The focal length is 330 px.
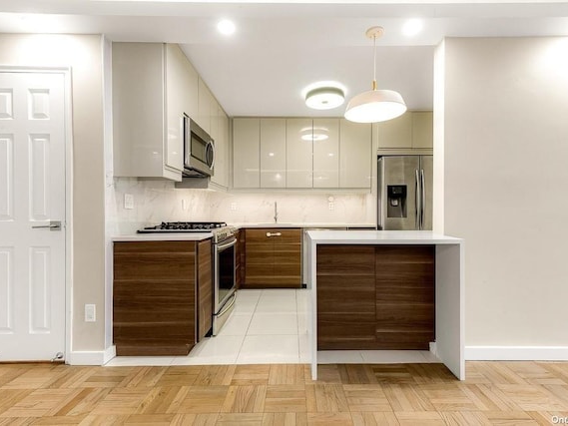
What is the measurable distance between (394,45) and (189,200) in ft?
9.21

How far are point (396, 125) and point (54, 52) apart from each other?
3628 millimetres

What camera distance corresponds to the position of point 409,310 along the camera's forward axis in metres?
2.39

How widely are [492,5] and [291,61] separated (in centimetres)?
149

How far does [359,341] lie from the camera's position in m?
2.43

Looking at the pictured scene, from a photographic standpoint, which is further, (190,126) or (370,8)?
(190,126)

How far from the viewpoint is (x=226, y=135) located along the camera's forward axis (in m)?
4.43

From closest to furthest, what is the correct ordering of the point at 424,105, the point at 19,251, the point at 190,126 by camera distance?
the point at 19,251, the point at 190,126, the point at 424,105

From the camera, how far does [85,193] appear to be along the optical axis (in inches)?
90.0

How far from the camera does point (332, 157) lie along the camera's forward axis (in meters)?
4.59

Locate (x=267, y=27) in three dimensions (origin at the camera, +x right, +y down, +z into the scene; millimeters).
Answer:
(-109, -1223, 2186)

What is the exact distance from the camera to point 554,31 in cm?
215

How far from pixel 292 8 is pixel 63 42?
1568mm

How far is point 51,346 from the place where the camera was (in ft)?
7.53

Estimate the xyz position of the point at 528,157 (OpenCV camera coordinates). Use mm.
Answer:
(1709, -391, 2243)

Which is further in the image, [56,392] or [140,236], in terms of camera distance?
[140,236]

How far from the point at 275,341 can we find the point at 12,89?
8.38 feet

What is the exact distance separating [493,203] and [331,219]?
280 centimetres

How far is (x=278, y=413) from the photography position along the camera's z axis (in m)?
1.68

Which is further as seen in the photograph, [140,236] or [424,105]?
[424,105]

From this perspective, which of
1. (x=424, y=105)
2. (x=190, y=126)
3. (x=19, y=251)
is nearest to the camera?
(x=19, y=251)

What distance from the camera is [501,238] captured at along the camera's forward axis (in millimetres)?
2259

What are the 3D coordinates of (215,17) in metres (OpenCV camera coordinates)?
(-0.43, -1.22, 2.08)
